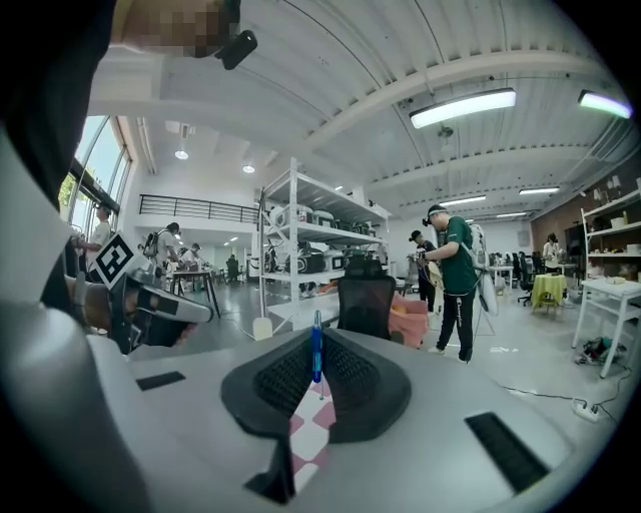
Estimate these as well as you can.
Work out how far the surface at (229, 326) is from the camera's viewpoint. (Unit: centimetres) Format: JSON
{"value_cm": 194}
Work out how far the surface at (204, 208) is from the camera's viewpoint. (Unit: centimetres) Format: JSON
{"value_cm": 533}
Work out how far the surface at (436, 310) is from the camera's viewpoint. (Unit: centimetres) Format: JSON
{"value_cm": 252}
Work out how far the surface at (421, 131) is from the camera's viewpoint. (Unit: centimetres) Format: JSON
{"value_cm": 155}
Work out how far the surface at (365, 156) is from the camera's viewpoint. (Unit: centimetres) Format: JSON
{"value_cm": 235}
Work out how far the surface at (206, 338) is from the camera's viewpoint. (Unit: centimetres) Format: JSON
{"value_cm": 153}
